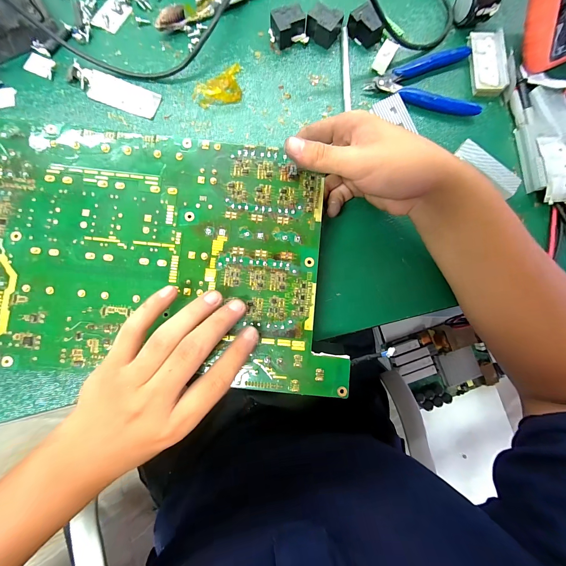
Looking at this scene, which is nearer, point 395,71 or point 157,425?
point 157,425

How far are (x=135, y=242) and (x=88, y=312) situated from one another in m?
0.064

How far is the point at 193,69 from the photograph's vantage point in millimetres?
276

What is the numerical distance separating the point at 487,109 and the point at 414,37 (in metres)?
0.118

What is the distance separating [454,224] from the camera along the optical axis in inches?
7.79

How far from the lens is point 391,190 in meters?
0.193

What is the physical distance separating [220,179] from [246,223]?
43 mm

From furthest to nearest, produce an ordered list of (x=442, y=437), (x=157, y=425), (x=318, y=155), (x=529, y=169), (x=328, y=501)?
(x=442, y=437) > (x=529, y=169) > (x=328, y=501) > (x=318, y=155) > (x=157, y=425)

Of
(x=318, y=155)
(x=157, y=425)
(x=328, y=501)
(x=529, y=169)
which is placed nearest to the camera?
(x=157, y=425)

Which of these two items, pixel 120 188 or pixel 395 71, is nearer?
pixel 120 188

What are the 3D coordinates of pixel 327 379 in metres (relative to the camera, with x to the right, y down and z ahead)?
(0.034, 0.074, 0.198)

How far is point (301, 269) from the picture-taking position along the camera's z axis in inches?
8.17

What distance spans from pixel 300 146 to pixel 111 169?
15.5 centimetres

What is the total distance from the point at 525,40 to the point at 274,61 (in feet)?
0.902

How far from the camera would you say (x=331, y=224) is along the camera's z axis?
0.859 feet

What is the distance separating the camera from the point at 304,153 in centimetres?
19.2

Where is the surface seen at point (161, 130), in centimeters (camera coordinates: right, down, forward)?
(-12.5, -15.6, 26.5)

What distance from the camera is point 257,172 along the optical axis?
214 millimetres

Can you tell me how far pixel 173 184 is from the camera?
21.2cm

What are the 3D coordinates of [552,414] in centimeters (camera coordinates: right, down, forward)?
(22.4, 11.0, 21.6)

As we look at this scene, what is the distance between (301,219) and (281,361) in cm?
11.3

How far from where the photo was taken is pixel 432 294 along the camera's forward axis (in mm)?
251

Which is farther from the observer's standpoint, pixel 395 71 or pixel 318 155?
pixel 395 71
